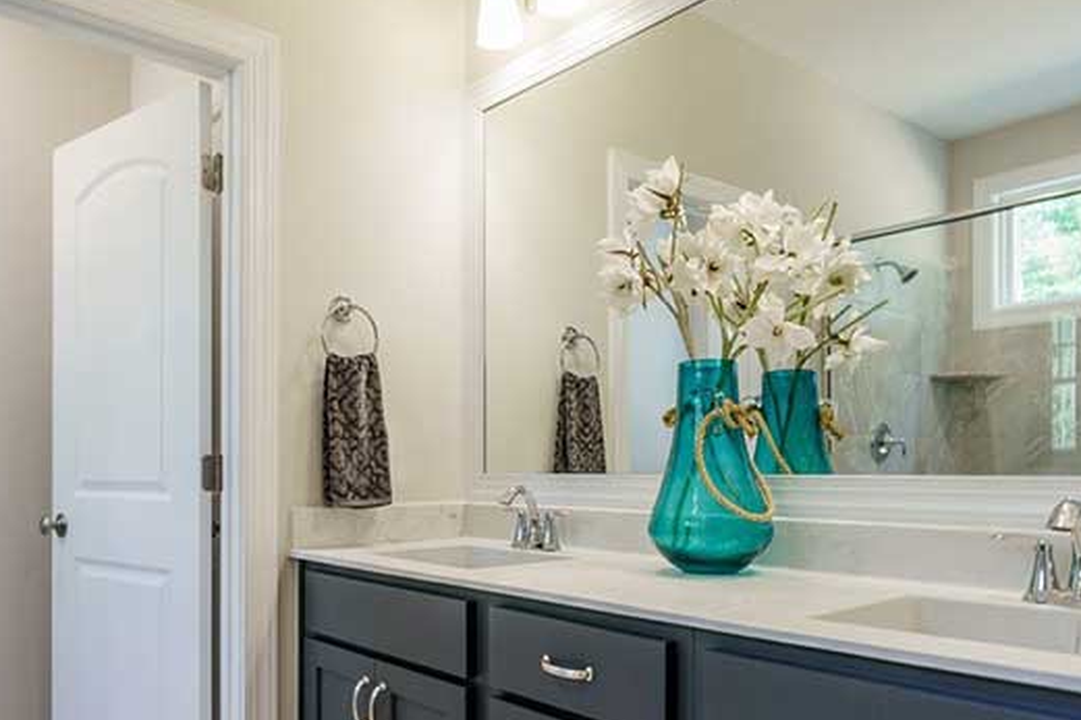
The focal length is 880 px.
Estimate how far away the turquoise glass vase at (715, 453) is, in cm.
161.3
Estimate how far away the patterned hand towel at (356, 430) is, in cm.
217.0
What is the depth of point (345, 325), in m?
2.221
